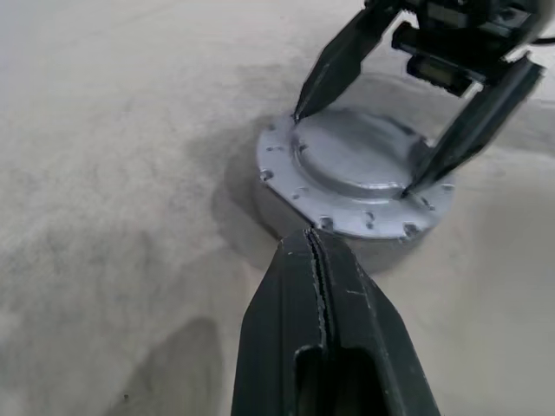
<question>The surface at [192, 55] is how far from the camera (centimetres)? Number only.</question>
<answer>27.2</answer>
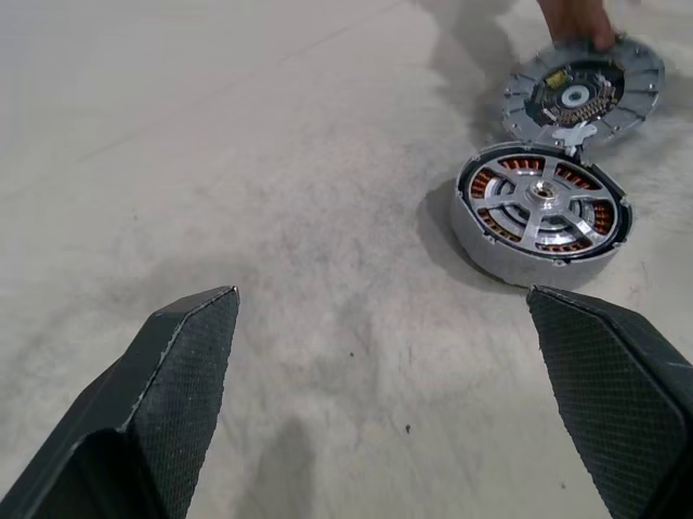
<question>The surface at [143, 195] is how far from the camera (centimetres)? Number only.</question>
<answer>26.7</answer>
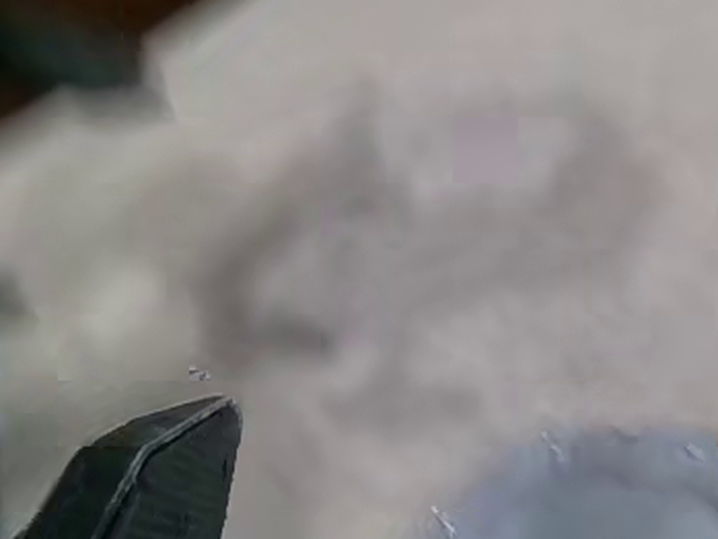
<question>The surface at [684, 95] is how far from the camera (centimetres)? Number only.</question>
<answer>28.4</answer>
